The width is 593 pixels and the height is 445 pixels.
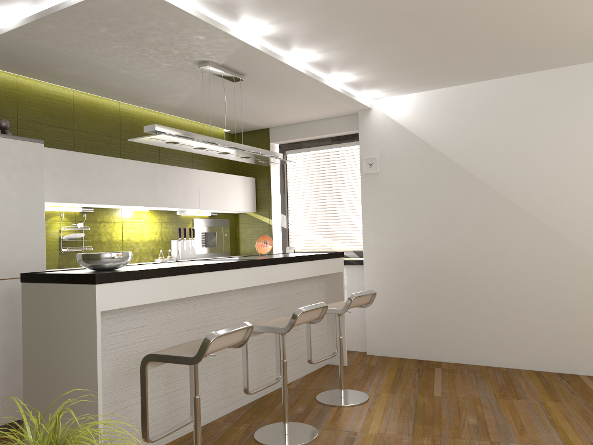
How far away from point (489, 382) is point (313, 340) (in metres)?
1.61

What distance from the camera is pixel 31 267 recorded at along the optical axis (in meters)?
3.76

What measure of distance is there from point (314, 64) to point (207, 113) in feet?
5.43

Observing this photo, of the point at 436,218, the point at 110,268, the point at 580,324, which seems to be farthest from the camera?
the point at 436,218

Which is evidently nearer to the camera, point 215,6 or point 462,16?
point 215,6

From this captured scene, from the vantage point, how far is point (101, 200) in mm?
4466

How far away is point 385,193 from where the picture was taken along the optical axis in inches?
216

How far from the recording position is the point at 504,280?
16.0 ft

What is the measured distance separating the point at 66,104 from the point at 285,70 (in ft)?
6.59

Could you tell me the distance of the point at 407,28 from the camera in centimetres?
366

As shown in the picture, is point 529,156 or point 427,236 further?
point 427,236

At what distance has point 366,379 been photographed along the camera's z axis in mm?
4620

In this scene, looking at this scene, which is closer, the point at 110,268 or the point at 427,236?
the point at 110,268

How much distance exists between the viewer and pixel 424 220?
5.27 metres

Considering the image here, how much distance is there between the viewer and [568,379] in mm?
4422

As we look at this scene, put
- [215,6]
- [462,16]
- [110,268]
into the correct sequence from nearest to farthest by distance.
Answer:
[110,268], [215,6], [462,16]

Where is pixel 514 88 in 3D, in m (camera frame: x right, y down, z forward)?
(2.06, -1.26, 4.84)

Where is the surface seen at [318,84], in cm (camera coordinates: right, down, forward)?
(20, -124, 465)

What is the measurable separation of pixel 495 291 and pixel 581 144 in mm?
1527

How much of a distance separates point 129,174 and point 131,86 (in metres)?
0.79

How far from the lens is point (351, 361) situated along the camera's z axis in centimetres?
528

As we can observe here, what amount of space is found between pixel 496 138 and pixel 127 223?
3.70m

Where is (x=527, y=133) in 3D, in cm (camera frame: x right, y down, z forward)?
(215, -83, 478)
